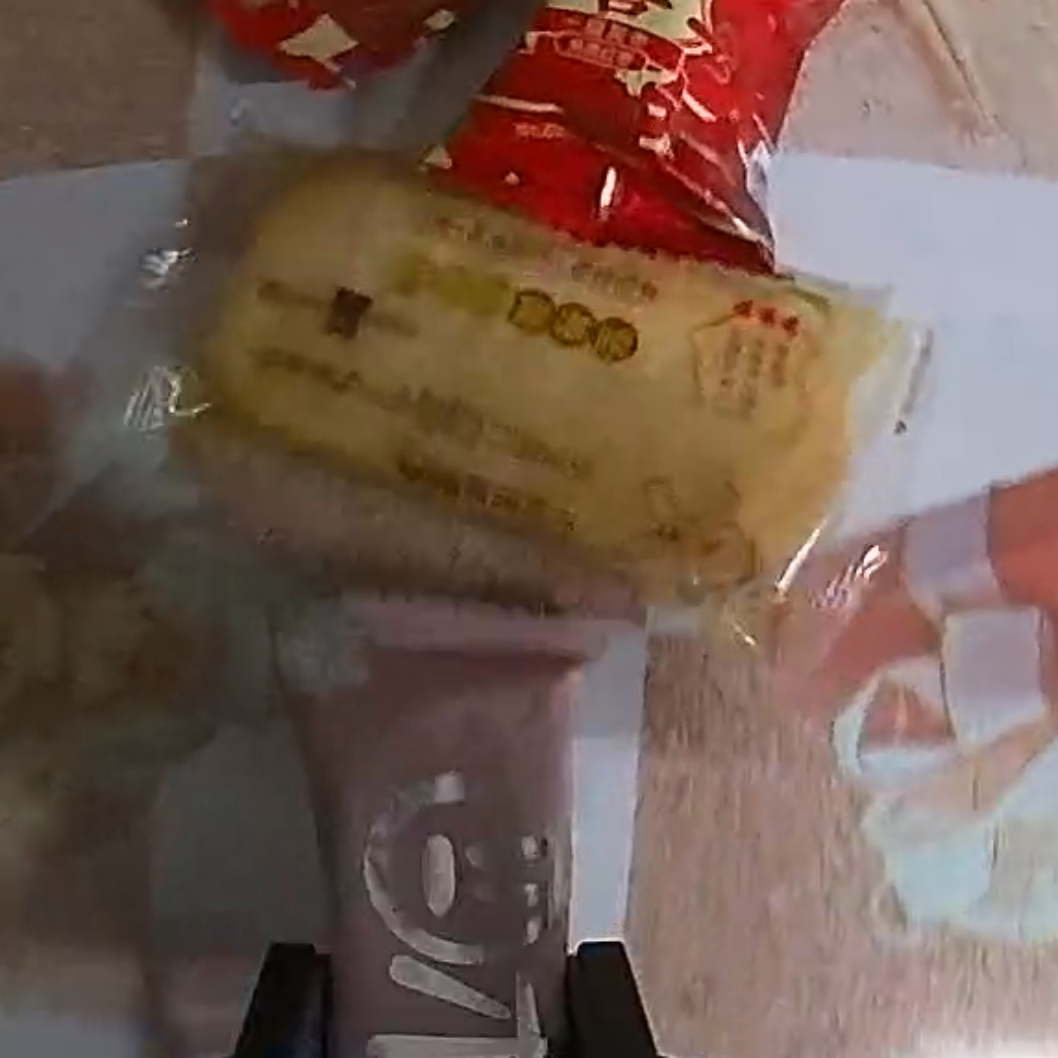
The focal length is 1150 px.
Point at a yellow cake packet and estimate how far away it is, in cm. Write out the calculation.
Location: (529, 383)
Edges: (490, 521), (597, 247)
Size in the image = √((597 - 490)² + (521 - 247)²) = 294 px
True size ≈ 3.5 cm
Distance = focal length · true size / size in the image = 1150 · 3.5 / 294 = 13.7 cm
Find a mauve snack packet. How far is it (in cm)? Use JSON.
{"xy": [454, 879], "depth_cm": 12.3}
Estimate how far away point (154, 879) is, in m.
0.171
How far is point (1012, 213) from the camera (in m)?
0.140
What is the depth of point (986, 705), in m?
0.145
